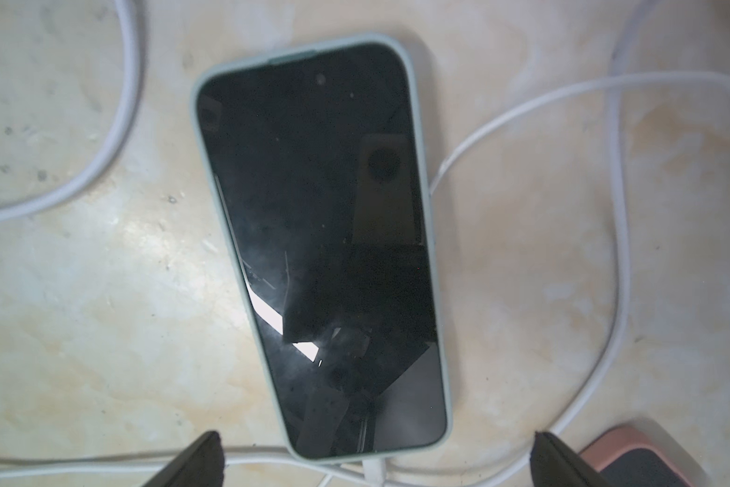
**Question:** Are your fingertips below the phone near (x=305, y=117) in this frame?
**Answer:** yes

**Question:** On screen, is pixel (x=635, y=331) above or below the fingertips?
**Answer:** above

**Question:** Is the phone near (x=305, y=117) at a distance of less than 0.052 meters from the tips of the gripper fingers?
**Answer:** no

